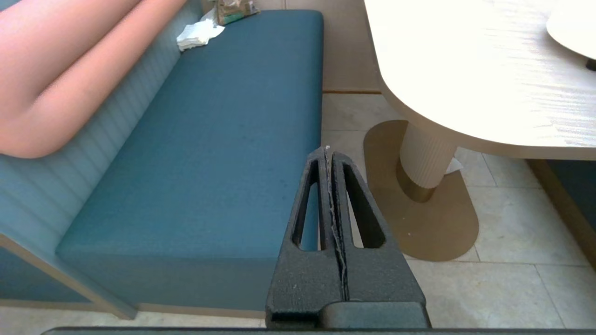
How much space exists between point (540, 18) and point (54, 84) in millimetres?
874

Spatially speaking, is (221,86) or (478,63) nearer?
(478,63)

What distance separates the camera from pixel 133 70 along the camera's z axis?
0.839 meters

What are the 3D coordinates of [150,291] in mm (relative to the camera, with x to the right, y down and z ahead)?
(-352, 286, 720)

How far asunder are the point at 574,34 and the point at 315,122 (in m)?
0.522

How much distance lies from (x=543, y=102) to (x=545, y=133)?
7.0 centimetres

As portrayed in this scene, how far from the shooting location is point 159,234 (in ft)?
1.936

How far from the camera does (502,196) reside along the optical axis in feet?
4.137

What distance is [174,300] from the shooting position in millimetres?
777

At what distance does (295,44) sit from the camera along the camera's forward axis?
110.4 centimetres

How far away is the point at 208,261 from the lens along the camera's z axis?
0.570 meters

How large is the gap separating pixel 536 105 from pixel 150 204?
67.9cm

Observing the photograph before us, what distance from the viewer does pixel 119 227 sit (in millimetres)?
605

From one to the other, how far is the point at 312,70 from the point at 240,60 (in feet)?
0.816

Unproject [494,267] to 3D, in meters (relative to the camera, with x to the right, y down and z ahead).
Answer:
(0.684, 0.342, 1.068)

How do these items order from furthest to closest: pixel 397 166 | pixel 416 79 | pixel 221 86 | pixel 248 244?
pixel 397 166 → pixel 221 86 → pixel 248 244 → pixel 416 79

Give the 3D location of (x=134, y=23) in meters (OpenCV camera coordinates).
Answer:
(-0.401, -0.359, 0.744)

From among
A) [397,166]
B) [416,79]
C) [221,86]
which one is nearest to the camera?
[416,79]

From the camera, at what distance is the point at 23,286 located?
0.763 metres

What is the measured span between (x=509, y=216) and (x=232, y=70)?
1.175 metres

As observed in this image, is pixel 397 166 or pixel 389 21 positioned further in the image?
pixel 397 166

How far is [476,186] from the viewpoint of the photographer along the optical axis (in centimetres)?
129.9
